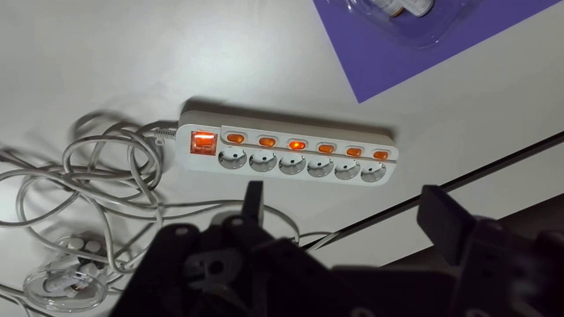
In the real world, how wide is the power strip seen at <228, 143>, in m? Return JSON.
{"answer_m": 0.08}
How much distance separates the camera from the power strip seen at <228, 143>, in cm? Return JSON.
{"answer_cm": 43}
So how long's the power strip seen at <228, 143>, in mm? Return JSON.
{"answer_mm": 312}
